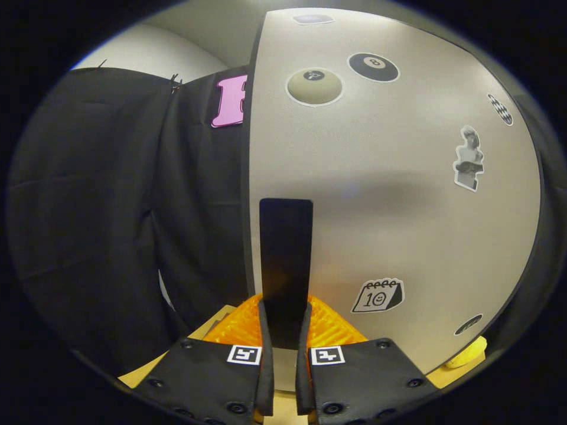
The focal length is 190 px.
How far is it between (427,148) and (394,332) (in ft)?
0.617

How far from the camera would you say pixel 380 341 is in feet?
0.186

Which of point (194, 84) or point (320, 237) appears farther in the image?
point (194, 84)

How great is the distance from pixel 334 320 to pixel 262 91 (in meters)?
0.199

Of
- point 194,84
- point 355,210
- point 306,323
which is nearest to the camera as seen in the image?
point 306,323

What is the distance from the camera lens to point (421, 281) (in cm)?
11.5

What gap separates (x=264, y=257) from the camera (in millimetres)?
108

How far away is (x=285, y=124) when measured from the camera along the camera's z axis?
12.9 centimetres

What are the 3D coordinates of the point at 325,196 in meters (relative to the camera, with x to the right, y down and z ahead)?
(0.029, -0.012, 0.128)

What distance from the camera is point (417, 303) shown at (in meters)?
0.116

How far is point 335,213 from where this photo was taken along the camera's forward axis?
12.8 cm

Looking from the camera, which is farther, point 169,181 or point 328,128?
point 169,181

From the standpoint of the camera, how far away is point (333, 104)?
117mm

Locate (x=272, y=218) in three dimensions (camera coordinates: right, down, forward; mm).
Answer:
(-6, 4, 104)

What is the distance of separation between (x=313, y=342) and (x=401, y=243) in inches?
3.82

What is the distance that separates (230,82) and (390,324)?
0.827m

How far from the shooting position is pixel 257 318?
9.6cm

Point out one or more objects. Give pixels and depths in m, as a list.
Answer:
- cabinet door (390,195): 0.116 m
